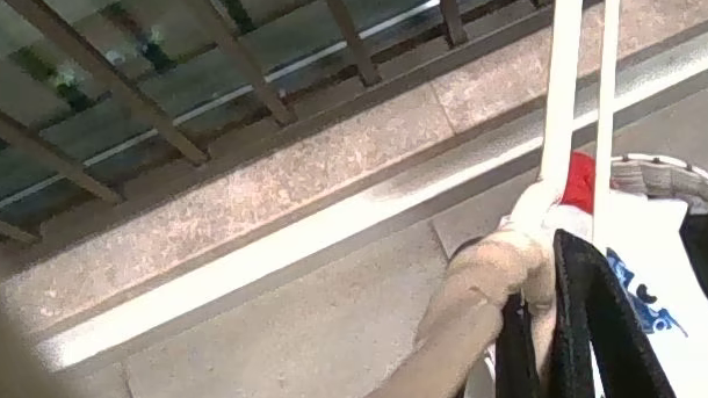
| point-to-point distance the surface at (122, 391)–the surface at (247, 118) | 490 mm |
| the surface at (404, 129) z-depth | 1028 mm |
| spatial distance the surface at (517, 122) to the surface at (525, 14) | 155 mm |
| the surface at (201, 199) distance to camera | 1062 mm |
| the surface at (404, 129) distance from the surface at (15, 20) | 455 mm |
| closest to lens, the surface at (525, 14) or the surface at (122, 391) | the surface at (525, 14) |
| the surface at (15, 20) camera depth | 835 mm |
| sensor-to-surface at (517, 122) distance | 1094 mm |
